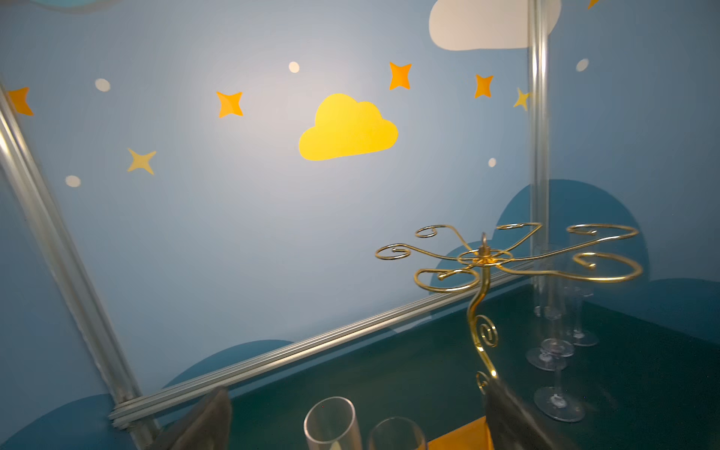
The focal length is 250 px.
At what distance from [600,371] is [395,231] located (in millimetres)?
489

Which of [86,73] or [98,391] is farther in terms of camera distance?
[98,391]

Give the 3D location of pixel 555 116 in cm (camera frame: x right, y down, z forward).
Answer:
(53.9, -32.4, 68.0)

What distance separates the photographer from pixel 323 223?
1.981 ft

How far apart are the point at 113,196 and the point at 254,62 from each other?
34.9 centimetres

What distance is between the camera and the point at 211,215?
0.52 m

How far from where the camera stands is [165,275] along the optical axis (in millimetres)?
513

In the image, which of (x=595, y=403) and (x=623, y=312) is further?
(x=623, y=312)

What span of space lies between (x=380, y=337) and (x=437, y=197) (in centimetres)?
39.0

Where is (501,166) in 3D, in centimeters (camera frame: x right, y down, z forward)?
(42.5, -21.3, 73.4)

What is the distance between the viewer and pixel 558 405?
0.44 m

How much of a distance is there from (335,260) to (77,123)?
52.0cm

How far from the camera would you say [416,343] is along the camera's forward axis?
2.123 feet

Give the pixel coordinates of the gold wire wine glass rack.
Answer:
[485, 257]

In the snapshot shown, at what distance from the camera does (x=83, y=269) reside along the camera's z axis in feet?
1.52

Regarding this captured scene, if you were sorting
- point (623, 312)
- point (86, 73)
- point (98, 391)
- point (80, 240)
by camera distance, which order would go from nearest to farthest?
1. point (86, 73)
2. point (80, 240)
3. point (98, 391)
4. point (623, 312)

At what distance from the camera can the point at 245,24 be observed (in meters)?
0.48

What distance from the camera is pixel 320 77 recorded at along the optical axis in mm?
536
